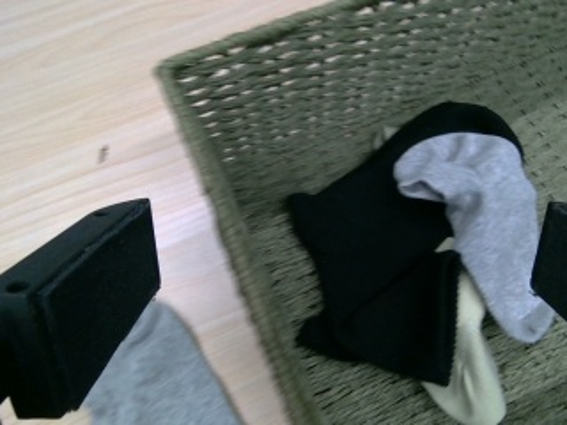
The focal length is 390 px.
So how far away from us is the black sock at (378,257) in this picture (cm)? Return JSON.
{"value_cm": 22.9}
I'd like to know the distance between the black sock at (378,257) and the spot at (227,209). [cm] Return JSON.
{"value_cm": 11.3}
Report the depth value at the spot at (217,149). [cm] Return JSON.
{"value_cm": 24.6}
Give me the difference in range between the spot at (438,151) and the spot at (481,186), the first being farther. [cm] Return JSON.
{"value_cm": 3.8}
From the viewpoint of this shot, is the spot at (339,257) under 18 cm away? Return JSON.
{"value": false}
